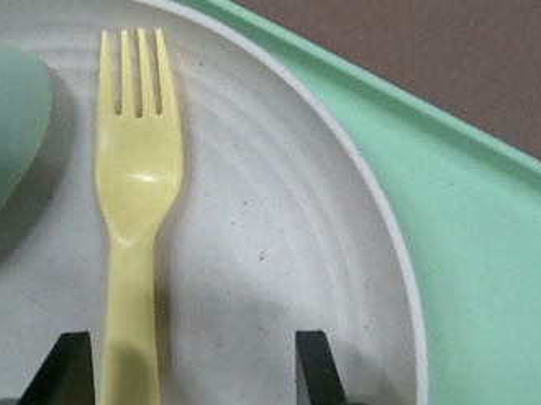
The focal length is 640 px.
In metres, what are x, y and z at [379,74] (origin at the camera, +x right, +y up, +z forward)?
(0.033, 0.039, 0.190)

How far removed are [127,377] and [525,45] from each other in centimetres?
14.8

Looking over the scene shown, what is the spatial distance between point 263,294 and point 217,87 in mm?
57

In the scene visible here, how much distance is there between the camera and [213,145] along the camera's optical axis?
0.566ft

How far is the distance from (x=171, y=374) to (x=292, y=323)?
35 mm

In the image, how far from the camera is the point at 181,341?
17.3 centimetres

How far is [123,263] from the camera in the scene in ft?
0.547

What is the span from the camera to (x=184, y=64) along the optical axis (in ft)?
0.545

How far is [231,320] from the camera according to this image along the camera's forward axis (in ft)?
0.571

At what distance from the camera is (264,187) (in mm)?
173

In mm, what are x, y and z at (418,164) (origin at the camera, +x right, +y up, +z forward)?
(42, 11, 185)

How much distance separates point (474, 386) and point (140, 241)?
0.329ft

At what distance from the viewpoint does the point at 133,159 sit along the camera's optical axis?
167 millimetres

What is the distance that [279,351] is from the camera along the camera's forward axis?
17.4cm

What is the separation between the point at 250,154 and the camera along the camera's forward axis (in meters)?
0.171

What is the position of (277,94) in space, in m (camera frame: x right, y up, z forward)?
(0.002, 0.027, 0.157)

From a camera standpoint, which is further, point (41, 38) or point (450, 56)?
point (450, 56)

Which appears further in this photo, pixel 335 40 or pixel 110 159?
pixel 335 40

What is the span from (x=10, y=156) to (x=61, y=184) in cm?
1.9

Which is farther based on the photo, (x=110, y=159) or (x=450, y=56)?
(x=450, y=56)
